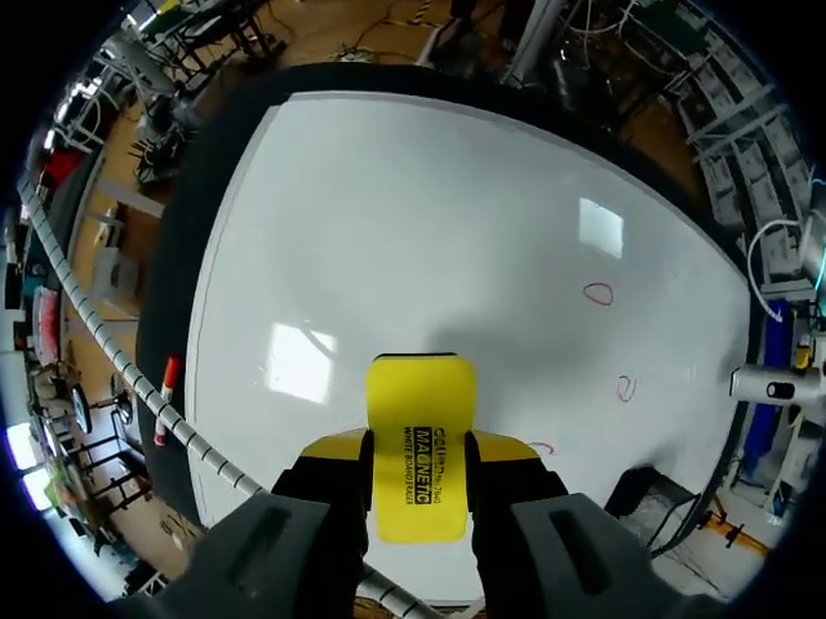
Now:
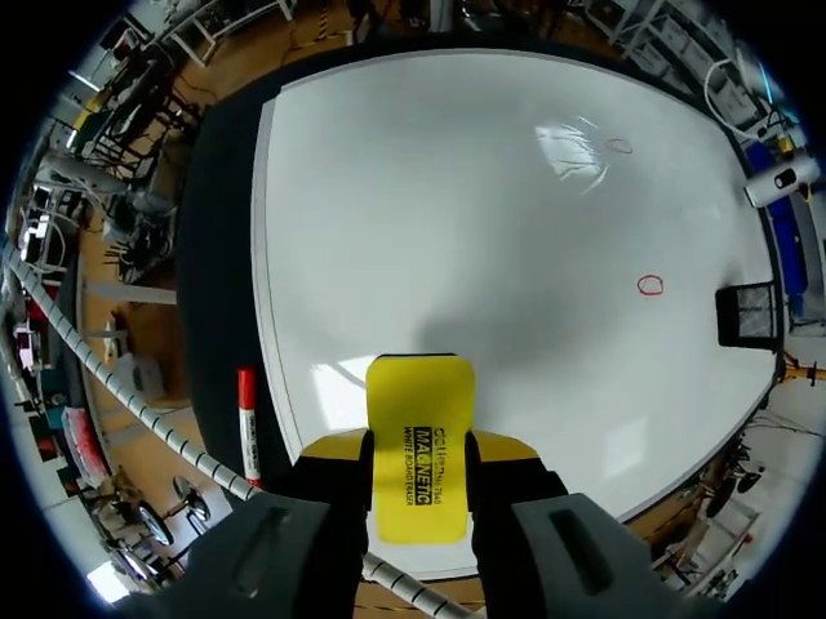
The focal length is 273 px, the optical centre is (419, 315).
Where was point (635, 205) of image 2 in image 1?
[570, 369]
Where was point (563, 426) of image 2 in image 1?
hidden
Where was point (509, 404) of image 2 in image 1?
hidden
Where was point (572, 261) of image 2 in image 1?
hidden
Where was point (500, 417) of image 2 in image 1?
hidden
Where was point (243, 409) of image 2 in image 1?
[165, 386]
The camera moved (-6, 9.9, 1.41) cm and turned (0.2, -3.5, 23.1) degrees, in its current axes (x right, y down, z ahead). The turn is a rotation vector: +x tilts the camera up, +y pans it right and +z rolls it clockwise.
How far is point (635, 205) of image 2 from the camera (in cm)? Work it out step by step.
Match in image 1: (570, 369)
Lens distortion: too large to triangulate
Depth by eye ≈ 19.1 cm
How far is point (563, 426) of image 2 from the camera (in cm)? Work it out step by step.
Match in image 1: hidden, so can't triangulate
Depth by eye ≈ 19.0 cm
